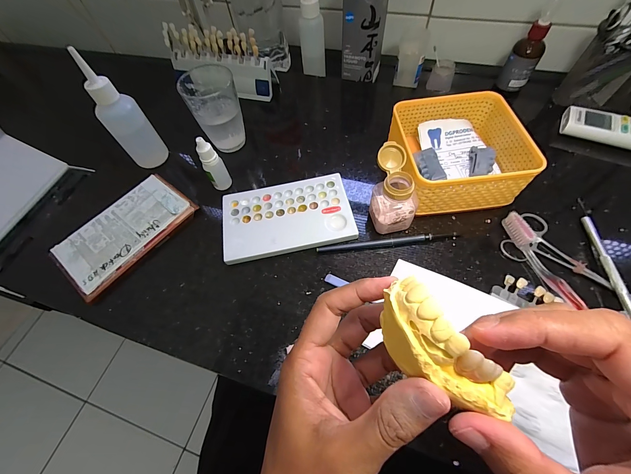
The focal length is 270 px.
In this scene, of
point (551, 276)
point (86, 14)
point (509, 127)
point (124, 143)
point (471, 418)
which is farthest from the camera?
point (86, 14)

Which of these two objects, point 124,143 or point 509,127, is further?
point 124,143

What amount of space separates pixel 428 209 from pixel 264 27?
0.402 meters

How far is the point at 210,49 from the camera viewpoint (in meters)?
0.425

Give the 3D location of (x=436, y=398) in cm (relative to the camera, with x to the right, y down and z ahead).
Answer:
(4.9, 6.6, 11.0)

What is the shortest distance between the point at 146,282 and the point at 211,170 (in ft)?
0.491

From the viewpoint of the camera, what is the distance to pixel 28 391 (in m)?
1.173

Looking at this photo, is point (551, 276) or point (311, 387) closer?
point (311, 387)

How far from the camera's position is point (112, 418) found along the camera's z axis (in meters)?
1.022

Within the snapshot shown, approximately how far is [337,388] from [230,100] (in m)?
0.348

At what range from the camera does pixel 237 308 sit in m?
0.284

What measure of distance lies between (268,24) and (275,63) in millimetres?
64

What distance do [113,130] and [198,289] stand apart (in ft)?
0.741

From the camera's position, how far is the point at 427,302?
120mm

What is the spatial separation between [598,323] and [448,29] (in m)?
0.610

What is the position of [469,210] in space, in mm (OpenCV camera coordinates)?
(181, -32, 319)

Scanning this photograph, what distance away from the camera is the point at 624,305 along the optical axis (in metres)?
0.252

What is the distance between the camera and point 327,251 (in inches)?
12.15

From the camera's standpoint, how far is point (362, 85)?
1.538 feet

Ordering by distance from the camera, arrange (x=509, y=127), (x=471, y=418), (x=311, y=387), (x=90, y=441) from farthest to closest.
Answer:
(x=90, y=441), (x=509, y=127), (x=311, y=387), (x=471, y=418)

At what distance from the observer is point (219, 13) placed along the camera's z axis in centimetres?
46.4

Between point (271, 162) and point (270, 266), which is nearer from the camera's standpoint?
point (270, 266)

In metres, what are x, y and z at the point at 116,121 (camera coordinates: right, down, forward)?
(-0.242, -0.139, 0.329)
